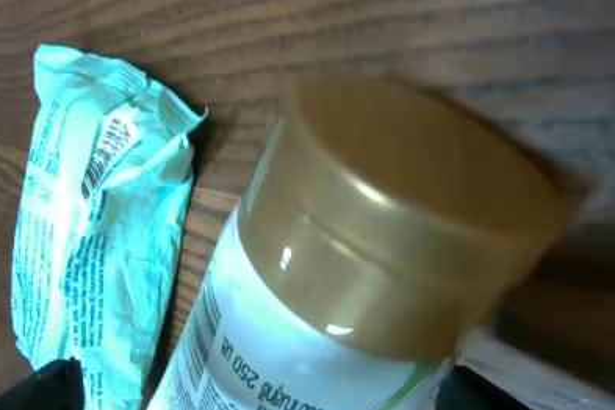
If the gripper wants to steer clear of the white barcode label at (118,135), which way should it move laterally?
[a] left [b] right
[b] right
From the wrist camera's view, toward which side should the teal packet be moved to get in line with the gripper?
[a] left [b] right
[b] right
